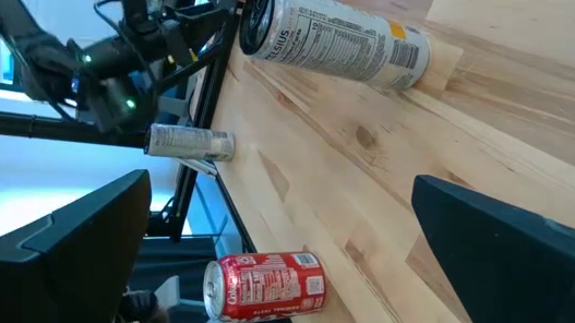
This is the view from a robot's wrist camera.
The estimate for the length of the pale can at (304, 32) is one hundred sixty-four millimetres.
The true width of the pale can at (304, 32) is fifty-three millimetres.
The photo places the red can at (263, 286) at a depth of three hundred forty-eight millimetres.
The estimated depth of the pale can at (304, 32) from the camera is two hundred forty-nine millimetres.
